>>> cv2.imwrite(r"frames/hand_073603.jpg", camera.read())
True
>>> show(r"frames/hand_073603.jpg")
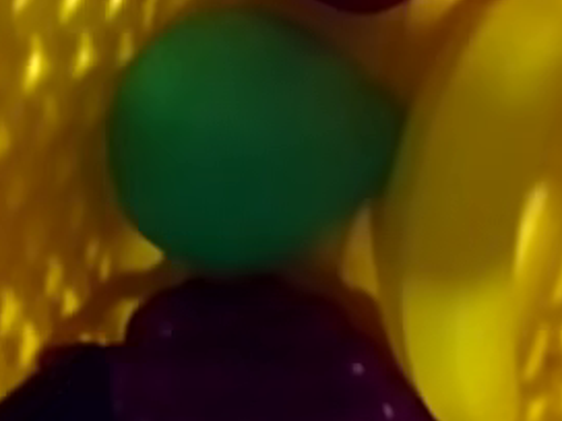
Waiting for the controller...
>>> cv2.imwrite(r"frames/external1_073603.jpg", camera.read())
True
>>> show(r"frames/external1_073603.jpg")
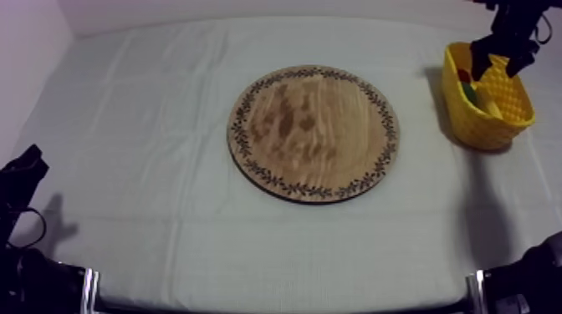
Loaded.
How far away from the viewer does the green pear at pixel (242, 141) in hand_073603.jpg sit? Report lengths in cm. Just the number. 17.1
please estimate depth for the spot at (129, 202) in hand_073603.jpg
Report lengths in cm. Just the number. 18.5
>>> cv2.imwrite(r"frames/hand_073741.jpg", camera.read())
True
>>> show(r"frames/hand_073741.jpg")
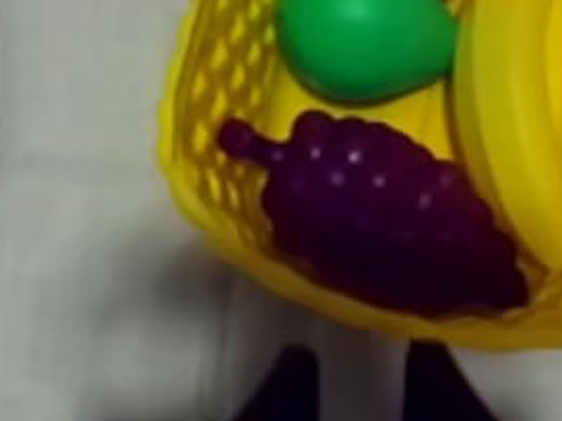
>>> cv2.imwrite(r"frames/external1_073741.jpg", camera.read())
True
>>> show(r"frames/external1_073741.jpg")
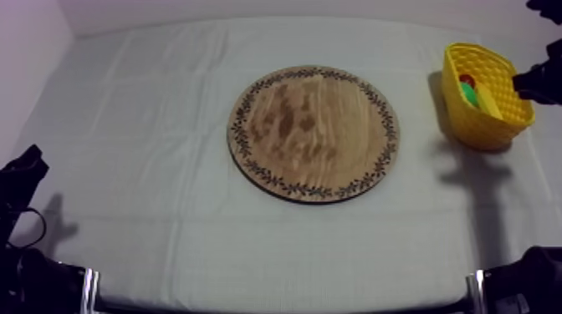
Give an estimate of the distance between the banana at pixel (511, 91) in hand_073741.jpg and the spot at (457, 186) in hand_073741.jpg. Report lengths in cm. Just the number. 4.2
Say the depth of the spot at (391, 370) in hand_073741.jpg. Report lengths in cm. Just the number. 31.7
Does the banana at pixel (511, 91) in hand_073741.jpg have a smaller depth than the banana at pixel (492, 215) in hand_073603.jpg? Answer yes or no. No.
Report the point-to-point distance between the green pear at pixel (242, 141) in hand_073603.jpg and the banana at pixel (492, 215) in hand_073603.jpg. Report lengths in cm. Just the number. 7.4
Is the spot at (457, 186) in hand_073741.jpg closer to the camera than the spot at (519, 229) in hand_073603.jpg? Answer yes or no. No.
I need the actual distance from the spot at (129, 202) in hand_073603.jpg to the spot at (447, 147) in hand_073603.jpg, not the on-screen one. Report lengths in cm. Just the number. 8.0
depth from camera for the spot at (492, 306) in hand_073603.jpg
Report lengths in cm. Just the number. 20.8
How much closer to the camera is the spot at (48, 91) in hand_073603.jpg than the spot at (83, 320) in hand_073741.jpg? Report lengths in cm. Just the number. 16.0
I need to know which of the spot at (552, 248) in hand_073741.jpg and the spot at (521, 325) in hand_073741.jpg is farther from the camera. spot at (552, 248) in hand_073741.jpg
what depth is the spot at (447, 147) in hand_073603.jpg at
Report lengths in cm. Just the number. 19.9
